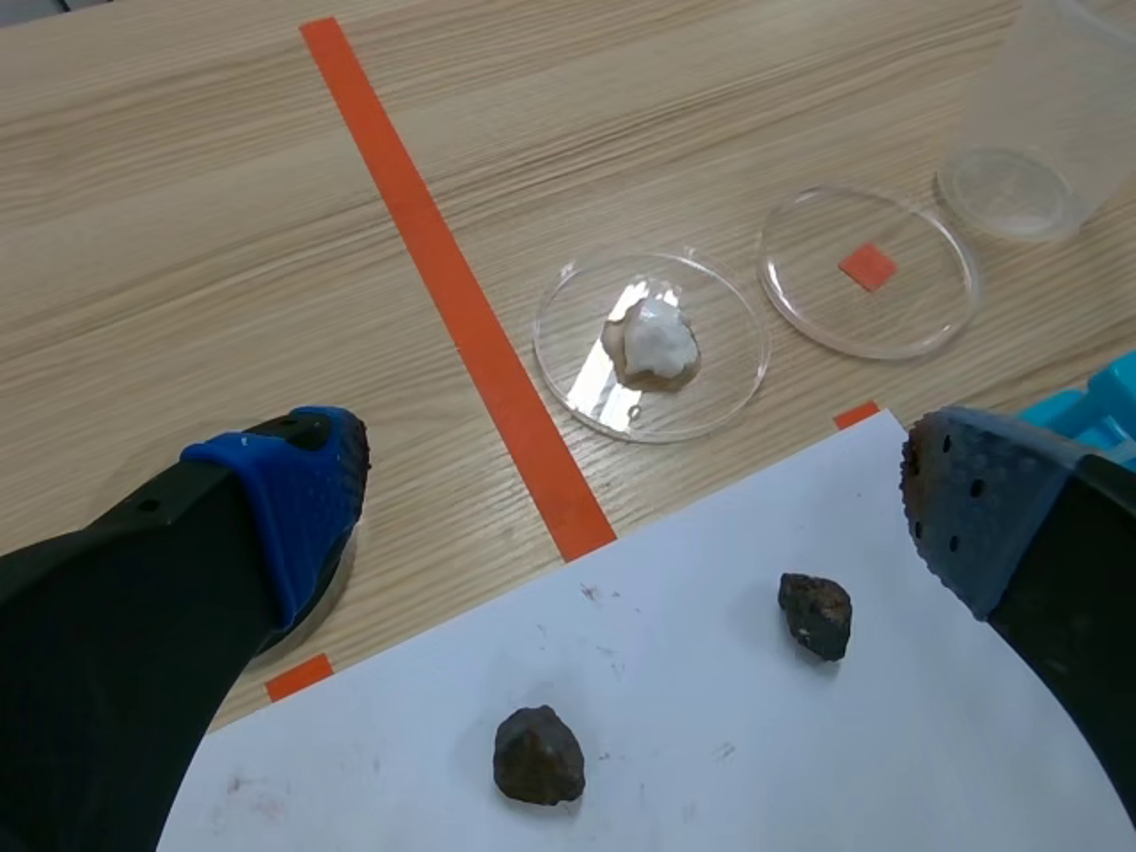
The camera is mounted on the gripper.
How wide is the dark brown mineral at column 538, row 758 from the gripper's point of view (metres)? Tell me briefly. roughly 0.025 m
